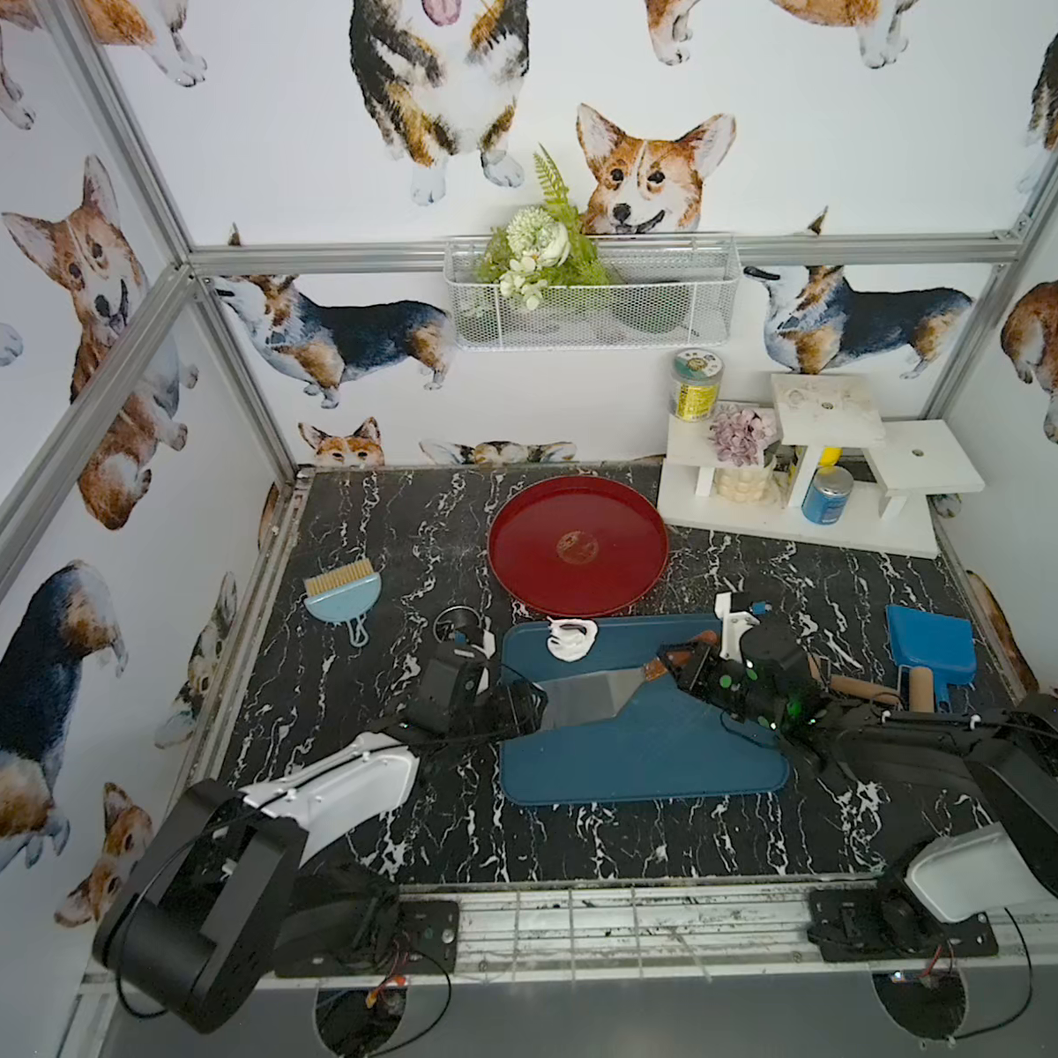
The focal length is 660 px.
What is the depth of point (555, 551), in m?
1.12
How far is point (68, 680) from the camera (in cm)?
71.7
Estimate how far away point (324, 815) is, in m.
0.50
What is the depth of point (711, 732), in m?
0.90
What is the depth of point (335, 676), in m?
0.97
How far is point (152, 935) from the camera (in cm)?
42.1
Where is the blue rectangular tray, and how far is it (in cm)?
(663, 744), 89.5 cm
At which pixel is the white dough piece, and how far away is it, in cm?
(569, 639), 98.8 cm
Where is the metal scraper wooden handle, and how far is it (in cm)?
(569, 702), 88.8 cm
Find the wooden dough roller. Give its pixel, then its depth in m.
(921, 678), 0.936 m
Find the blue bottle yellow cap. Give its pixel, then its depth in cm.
(827, 495), 107.9 cm
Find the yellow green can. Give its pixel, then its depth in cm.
(696, 375), 102.7 cm
